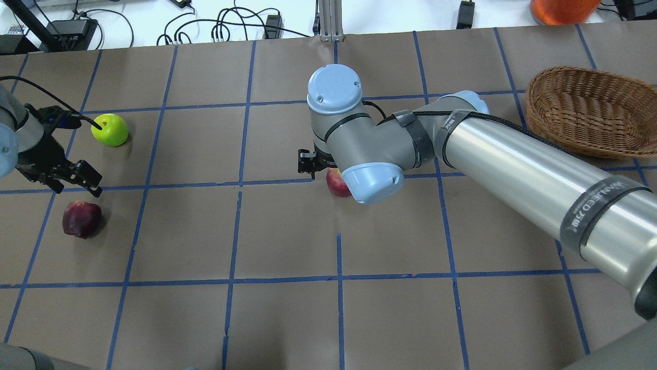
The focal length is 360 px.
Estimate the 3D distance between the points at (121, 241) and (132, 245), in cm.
3.2
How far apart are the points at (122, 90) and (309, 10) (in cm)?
65.4
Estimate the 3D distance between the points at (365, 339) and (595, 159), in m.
0.70
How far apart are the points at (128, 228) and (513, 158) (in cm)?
84.9
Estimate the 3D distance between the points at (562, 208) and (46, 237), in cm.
105.1
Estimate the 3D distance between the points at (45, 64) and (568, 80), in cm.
150.0
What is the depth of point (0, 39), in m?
1.17
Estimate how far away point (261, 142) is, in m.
0.94
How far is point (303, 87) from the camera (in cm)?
100.2
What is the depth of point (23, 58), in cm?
112.3
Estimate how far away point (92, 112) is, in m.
1.02
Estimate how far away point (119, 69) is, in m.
1.08
